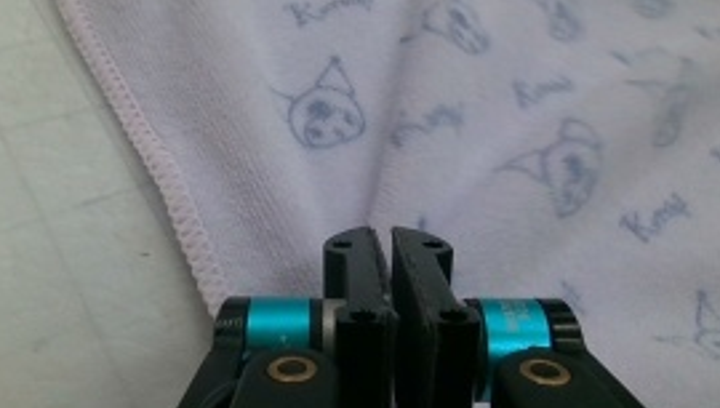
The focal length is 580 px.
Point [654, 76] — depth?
Close to 0.208 metres.
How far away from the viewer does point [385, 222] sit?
Around 0.120 metres.
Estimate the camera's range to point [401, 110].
0.152 metres, roughly.
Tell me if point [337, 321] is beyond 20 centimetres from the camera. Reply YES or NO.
NO
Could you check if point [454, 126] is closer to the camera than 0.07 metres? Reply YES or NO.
NO
